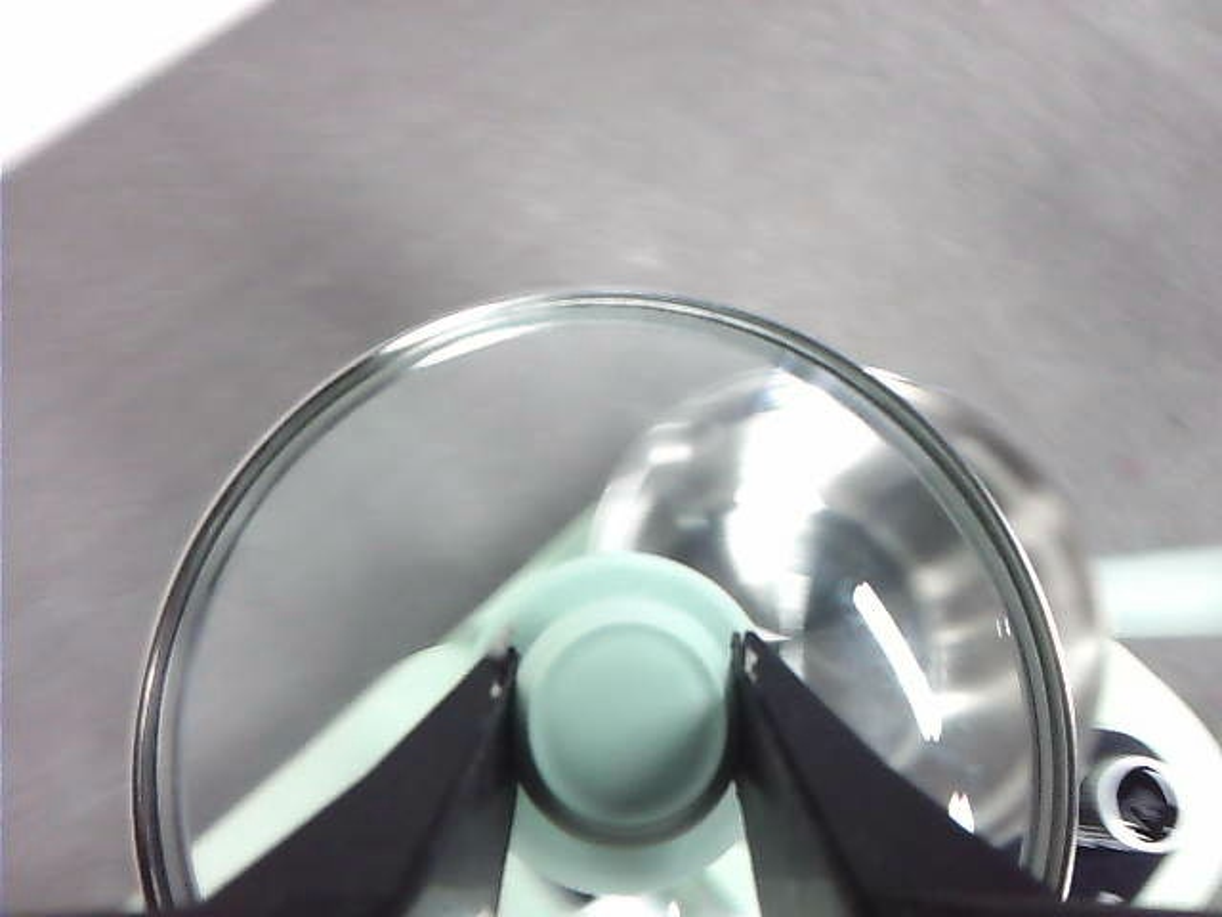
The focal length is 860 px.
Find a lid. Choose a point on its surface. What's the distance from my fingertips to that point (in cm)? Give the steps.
Where the fingertips would meet: pixel (632, 667), depth ≈ 12.3 cm
Lid: pixel (426, 516), depth ≈ 41.6 cm
Ahead = object depth − fingertip depth = 41.6 − 12.3 = 29.3 cm
Right of the fingertips ≈ -9.6 cm
Down from the fingertips ≈ -0.2 cm
Distance = √(ahead² + right² + down²) = √(29.3² + (-9.6)² + (-0.2)²) = 30.8 cm
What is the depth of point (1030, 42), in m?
0.519
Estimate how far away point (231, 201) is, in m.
0.477
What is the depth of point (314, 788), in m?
0.308
